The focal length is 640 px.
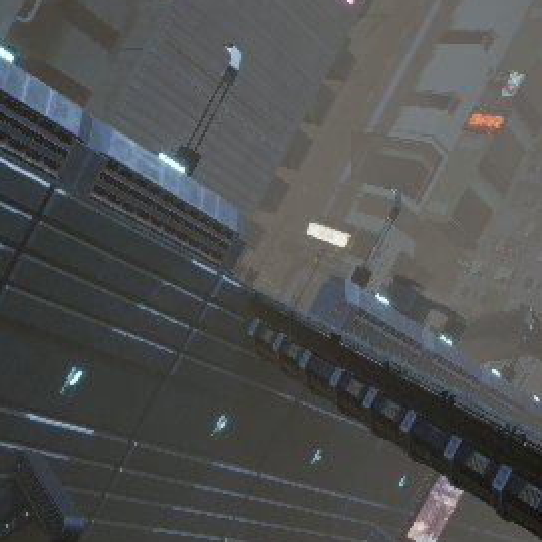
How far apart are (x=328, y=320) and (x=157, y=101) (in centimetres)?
1268

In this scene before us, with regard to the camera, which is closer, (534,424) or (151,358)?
(151,358)

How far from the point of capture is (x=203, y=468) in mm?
22128

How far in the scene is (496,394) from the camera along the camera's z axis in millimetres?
33861

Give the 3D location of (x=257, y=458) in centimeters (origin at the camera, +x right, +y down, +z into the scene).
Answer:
(-51, 718, 2394)

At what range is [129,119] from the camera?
94.5 feet

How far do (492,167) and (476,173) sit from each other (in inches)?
70.0

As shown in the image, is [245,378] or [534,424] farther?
[534,424]

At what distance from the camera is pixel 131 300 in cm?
1873

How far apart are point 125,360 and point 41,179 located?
5.92 meters

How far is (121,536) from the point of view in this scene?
20.8 meters

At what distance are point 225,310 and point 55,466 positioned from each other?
7.06 meters

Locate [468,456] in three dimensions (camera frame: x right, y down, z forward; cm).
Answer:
(448, 426, 1445)

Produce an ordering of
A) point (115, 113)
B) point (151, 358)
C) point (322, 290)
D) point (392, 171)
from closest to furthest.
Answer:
point (151, 358), point (322, 290), point (115, 113), point (392, 171)

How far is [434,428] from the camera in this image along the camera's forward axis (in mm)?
15286

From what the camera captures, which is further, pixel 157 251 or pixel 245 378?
pixel 245 378

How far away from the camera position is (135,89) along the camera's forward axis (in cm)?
2861

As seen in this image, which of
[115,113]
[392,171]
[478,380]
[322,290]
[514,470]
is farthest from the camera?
[392,171]

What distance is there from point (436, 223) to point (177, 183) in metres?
39.0

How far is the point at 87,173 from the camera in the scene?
1722 centimetres

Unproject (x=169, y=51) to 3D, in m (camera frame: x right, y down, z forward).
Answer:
(-4.52, -9.64, 29.07)

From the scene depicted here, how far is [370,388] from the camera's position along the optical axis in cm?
1679

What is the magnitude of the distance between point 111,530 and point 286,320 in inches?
357
